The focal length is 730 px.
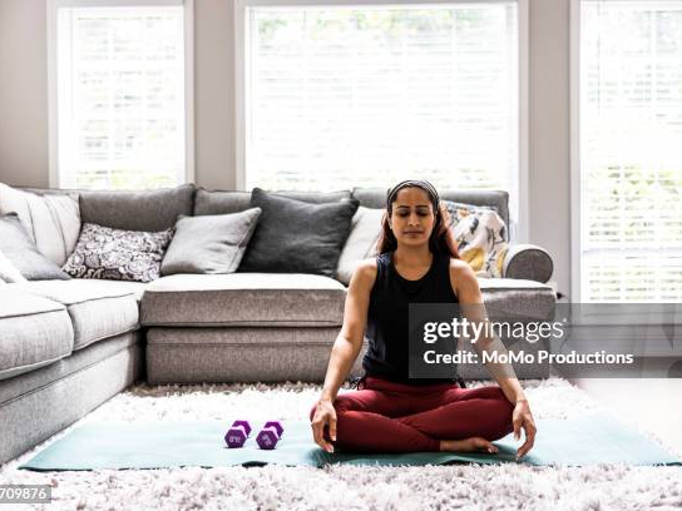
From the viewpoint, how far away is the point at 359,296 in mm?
2135

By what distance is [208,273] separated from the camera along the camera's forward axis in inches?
142

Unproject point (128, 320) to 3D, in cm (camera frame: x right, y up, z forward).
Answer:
(-87, -26, 296)

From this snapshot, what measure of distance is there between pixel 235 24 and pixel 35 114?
1375 mm

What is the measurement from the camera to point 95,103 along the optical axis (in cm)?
459

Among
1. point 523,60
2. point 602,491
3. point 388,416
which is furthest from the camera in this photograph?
point 523,60

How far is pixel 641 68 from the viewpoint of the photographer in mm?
4495

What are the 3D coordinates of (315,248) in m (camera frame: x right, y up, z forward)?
(-0.13, 0.04, 3.76)

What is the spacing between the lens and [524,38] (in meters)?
4.46

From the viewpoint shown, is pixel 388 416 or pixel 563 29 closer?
pixel 388 416

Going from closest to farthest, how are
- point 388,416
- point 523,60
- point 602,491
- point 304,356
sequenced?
point 602,491 → point 388,416 → point 304,356 → point 523,60

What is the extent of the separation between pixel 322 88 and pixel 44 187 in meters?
1.86

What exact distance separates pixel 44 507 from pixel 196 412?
975 millimetres

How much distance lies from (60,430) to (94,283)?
3.26ft

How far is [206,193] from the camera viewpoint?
4182 mm

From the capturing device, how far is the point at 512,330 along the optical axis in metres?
3.19

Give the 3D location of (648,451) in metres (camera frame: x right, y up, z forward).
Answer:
(0.86, -0.55, 2.03)

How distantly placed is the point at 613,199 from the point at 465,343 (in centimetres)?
188

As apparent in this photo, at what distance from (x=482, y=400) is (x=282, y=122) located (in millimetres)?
2978

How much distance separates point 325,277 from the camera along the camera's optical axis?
11.6ft

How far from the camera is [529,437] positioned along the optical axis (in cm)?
186

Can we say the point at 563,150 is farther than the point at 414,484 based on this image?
Yes

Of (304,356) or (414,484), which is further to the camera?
(304,356)
